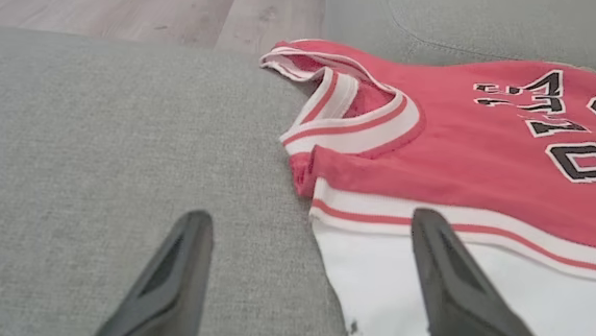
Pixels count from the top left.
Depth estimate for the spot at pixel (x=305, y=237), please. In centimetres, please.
19.9cm.
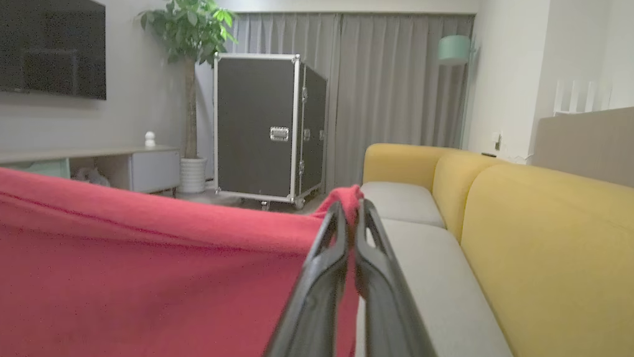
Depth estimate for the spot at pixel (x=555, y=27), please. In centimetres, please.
128.0cm.
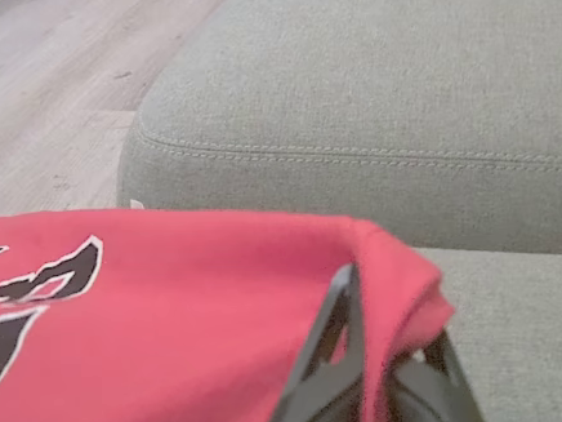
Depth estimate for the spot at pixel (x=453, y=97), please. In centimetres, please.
44.1cm.
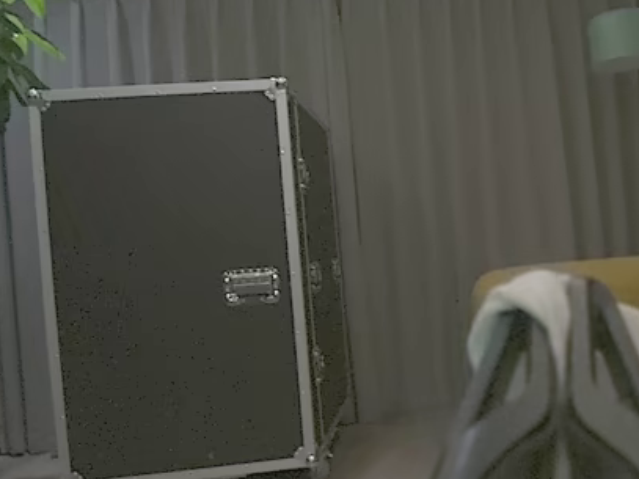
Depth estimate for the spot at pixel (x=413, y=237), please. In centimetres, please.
344.0cm.
